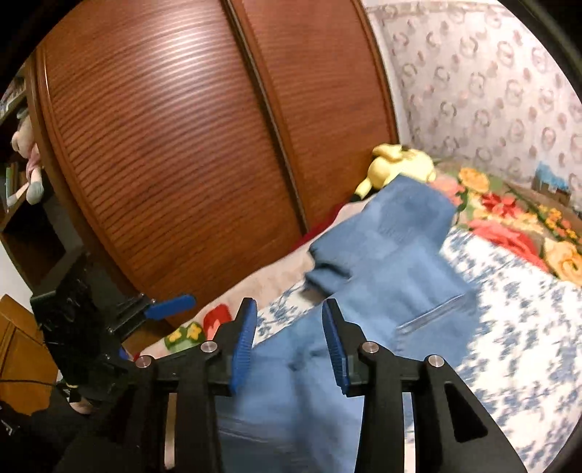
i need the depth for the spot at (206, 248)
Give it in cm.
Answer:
68.7 cm
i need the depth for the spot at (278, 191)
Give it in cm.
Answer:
76.1 cm
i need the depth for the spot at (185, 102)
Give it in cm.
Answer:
47.7 cm
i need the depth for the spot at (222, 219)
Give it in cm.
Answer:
68.6 cm
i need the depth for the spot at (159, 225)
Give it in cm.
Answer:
57.2 cm
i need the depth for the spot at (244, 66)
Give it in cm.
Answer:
51.4 cm
